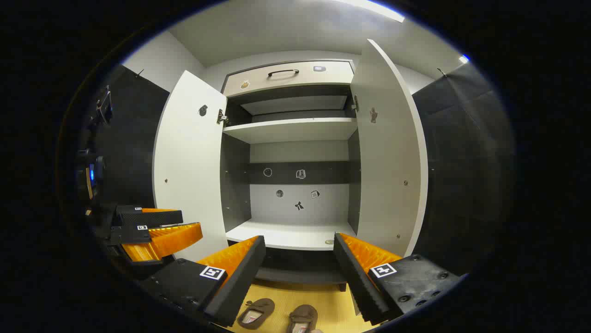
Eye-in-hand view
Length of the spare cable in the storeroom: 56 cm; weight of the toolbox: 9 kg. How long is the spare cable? 56 cm
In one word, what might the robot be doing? Organizing
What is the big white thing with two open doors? It is a cabinet with shelves inside.
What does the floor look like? The floor is a light yellowish colour.
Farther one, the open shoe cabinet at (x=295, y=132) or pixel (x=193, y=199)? the open shoe cabinet at (x=295, y=132)
